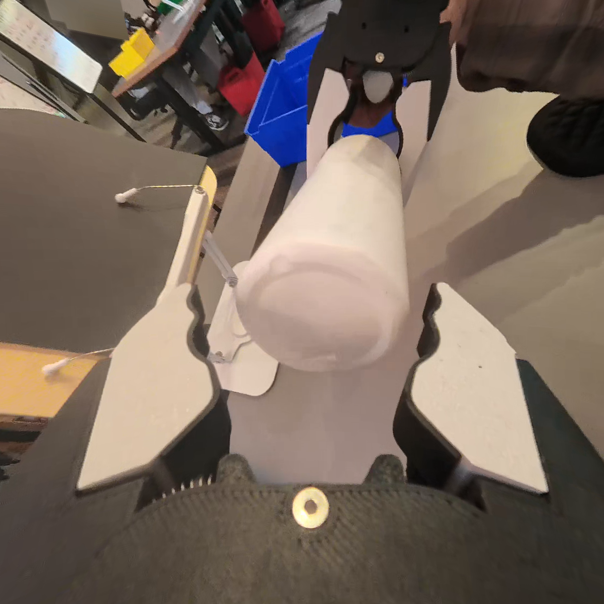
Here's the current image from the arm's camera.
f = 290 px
farther target (point (181, 58), point (420, 285)) = point (181, 58)
point (157, 33) camera distance (millimeters) = 2218
camera-to-point (408, 84) distance (millimeters) = 224
farthest of point (352, 124) and point (117, 79) = point (117, 79)
estimated depth of point (521, 18) (millimeters) = 231
